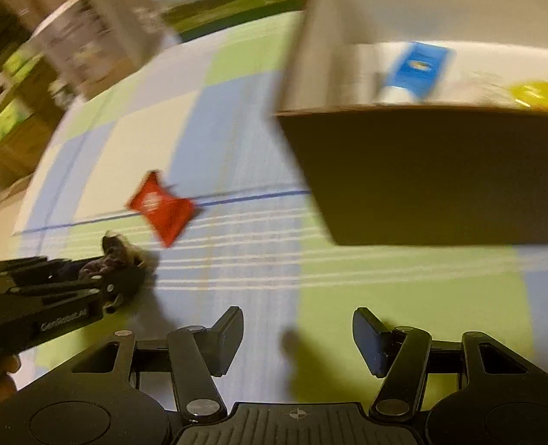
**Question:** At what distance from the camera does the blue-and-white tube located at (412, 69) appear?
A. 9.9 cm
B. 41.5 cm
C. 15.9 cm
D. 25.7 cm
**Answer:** D. 25.7 cm

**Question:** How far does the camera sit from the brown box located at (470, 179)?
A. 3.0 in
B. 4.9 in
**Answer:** B. 4.9 in

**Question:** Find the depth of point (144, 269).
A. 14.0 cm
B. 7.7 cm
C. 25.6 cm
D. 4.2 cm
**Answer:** C. 25.6 cm

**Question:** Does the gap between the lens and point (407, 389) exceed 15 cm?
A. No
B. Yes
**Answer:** A. No

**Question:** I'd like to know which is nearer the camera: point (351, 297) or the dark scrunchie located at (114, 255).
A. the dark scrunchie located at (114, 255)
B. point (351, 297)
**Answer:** B. point (351, 297)

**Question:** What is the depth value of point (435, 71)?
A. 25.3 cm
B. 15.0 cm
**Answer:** A. 25.3 cm

